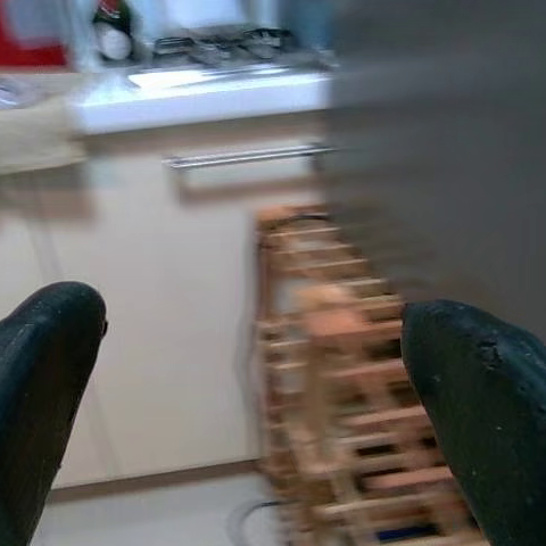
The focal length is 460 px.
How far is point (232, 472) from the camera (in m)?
0.940
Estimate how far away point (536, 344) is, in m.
0.072
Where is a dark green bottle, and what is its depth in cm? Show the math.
Position in the image: (108, 42)
Edge pixels: (94, 31), (131, 29)
Apparent size = √((131 - 94)² + (31 - 29)²) = 37 px
True size ≈ 7.0 cm
Distance = focal length · true size / apparent size = 460 · 7.0 / 37 = 87.0 cm
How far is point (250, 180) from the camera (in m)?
0.607
